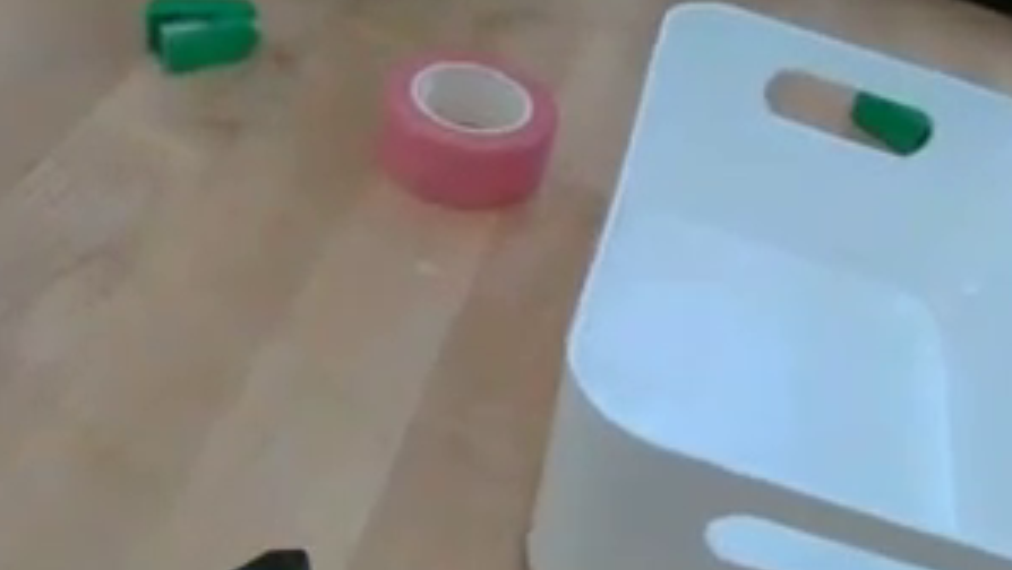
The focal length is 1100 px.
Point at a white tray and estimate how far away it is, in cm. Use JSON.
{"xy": [857, 351], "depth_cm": 37.7}
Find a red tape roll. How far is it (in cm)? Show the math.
Position in the image: (473, 117)
Endpoints: (382, 130), (555, 130)
Size in the image = 555 − 382 = 173 px
Physical size ≈ 5.9 cm
Distance = focal length × physical size / size in the image = 1100 × 5.9 / 173 = 37.5 cm
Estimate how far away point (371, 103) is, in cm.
40.8
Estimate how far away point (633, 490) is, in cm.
22.9
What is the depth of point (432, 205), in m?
0.38
